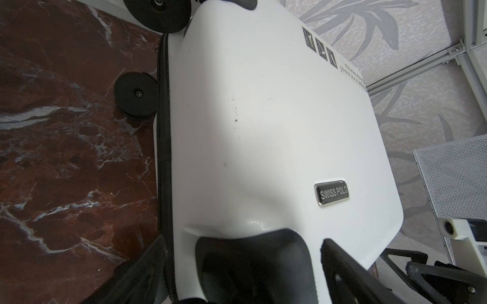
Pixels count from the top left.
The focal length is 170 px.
the caster wheel at pixel column 136, row 86 vertical offset from gripper line, tool frame ... up 5.7 centimeters
the caster wheel at pixel column 136, row 86 axial distance ahead of gripper ... 19.4 centimeters
lateral correction for the caster wheel at pixel column 136, row 86 ... left
